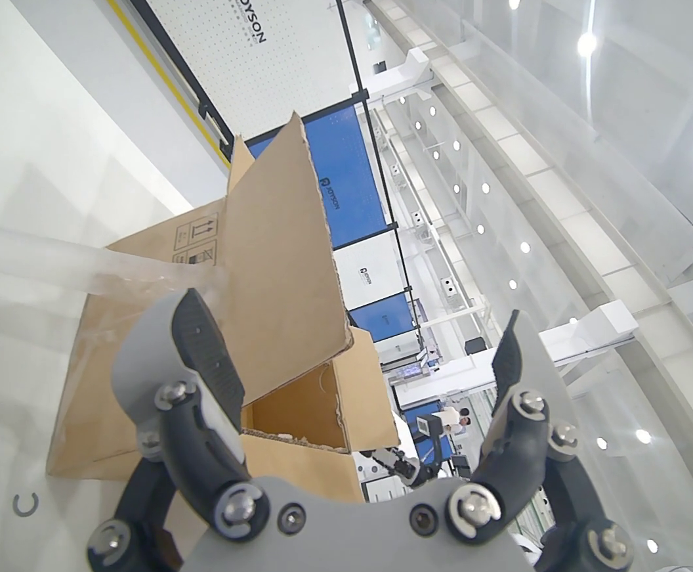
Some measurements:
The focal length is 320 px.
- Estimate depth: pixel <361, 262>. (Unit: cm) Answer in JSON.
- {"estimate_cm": 381.1}
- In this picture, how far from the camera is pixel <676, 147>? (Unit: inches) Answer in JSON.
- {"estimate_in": 133.2}
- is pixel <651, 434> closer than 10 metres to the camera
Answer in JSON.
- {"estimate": true}
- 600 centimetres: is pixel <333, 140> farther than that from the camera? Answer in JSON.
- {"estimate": false}
